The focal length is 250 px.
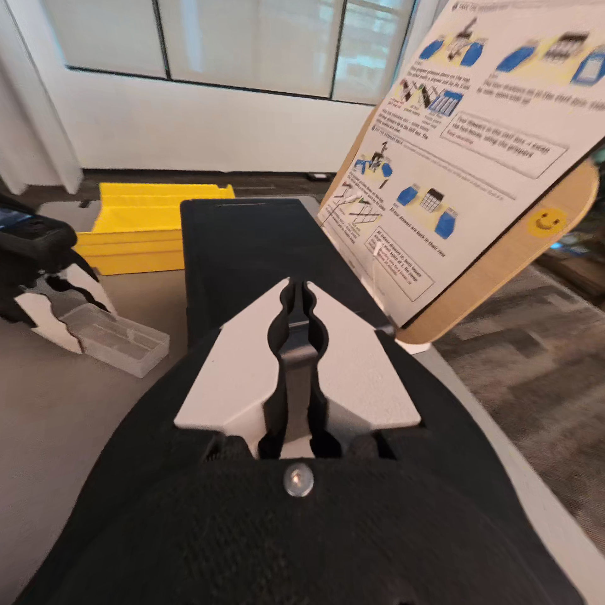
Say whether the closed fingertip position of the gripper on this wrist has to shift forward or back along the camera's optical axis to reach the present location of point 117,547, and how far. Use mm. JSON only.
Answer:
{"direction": "back", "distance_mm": 111}

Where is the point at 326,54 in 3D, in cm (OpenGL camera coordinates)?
(23.1, 237.7, -243.5)

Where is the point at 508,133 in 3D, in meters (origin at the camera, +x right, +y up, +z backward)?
(0.198, 0.162, -0.244)

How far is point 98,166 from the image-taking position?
7.795 feet

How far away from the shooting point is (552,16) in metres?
0.237

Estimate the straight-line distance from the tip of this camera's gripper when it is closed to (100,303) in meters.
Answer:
0.366

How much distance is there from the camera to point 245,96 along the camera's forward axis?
94.26 inches

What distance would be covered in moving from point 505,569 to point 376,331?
2.49 inches

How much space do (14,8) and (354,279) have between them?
3.084m

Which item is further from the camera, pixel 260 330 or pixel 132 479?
pixel 260 330

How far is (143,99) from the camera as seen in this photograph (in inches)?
85.48

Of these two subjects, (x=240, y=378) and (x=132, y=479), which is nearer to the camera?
(x=132, y=479)

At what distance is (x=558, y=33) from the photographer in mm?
230

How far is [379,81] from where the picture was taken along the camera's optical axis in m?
2.738

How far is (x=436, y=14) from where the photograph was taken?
2.402m

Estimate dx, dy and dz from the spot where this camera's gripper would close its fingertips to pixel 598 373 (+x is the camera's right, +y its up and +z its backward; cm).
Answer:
(167.3, -41.5, -128.1)

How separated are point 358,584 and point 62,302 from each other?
586 mm

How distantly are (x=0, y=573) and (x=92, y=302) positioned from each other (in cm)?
28.4

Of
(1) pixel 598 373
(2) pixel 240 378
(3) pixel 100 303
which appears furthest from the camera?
(1) pixel 598 373

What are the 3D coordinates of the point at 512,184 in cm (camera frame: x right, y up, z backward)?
(19.4, 10.9, -23.5)

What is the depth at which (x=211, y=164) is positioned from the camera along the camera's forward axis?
2672 millimetres

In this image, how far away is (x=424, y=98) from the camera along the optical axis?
0.326 meters

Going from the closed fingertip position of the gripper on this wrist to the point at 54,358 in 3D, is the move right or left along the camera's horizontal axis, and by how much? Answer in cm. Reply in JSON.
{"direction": "left", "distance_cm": 36.7}

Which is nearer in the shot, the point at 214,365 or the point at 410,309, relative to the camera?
the point at 214,365

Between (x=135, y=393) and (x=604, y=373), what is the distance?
224.8cm

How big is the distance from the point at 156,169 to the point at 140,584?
10.464 feet

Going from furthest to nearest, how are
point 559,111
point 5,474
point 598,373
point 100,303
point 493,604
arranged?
point 598,373 → point 100,303 → point 5,474 → point 559,111 → point 493,604
